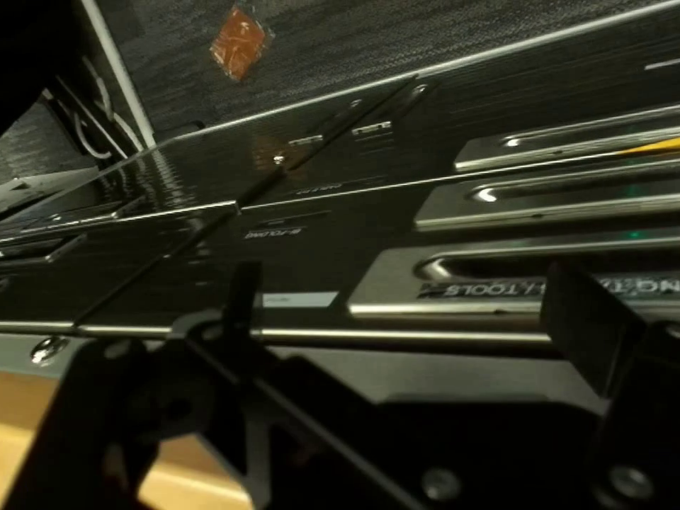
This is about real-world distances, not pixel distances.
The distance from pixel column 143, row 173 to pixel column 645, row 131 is 72.2 centimeters.
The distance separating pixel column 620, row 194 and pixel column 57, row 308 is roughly 36.5 centimeters.
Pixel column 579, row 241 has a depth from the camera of 24.7 centimeters.
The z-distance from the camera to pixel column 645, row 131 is 33.1 centimeters.
